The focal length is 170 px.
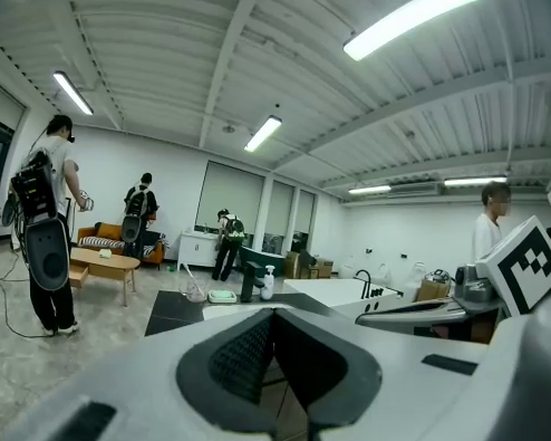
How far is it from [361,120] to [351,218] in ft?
13.383

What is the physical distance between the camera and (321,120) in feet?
7.700

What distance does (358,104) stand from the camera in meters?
1.846

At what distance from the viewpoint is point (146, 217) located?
8.230ft

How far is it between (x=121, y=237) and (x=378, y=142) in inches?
203.94

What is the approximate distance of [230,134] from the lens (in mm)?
3168

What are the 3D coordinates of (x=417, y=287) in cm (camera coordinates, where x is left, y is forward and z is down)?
(-314.1, 292.2, 144.1)

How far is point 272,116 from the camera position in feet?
6.730

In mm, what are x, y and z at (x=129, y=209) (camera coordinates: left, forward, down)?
(2410, 2270, -207)

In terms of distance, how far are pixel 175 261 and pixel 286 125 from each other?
367.4cm

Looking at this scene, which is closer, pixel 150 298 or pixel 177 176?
pixel 150 298

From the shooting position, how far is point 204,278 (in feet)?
9.756

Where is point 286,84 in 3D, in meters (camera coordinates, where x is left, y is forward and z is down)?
(-0.138, 1.766, -1.680)

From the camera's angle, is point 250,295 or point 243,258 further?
point 243,258

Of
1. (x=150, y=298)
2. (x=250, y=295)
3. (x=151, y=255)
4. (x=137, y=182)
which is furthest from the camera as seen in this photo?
(x=137, y=182)

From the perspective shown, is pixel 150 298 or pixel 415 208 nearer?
pixel 150 298

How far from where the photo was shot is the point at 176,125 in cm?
291.3

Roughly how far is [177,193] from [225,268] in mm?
2045

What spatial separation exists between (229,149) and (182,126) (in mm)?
1184

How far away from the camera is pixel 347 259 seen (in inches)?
214.25

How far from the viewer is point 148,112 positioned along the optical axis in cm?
241.2

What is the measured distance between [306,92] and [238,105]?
1052 millimetres

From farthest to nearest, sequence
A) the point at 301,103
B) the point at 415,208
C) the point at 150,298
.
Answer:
the point at 415,208
the point at 301,103
the point at 150,298
